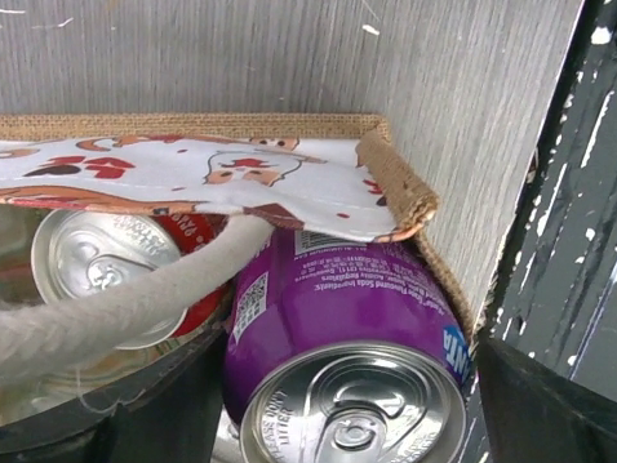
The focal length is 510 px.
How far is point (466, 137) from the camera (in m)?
0.262
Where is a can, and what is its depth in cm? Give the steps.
Pixel: (347, 355)
Endpoints: (226, 357), (458, 388)
Size in pixels = √((458 - 226)² + (388 - 357)²) = 234 px
Real size ≈ 5.6 cm
Distance from the camera = focal length × real size / size in pixels = 510 × 5.6 / 234 = 12.2 cm
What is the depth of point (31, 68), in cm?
24.5
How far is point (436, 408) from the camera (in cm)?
12.5
